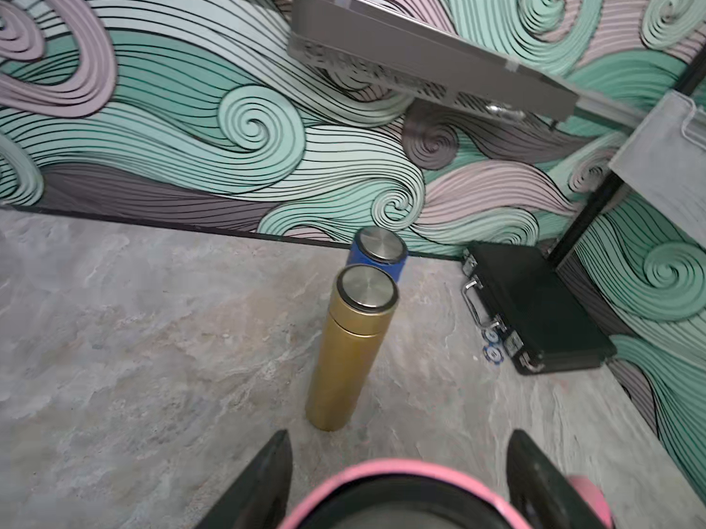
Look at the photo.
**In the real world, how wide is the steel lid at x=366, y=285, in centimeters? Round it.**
6 cm or so.

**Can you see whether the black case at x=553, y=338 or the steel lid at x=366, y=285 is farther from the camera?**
The black case is deeper.

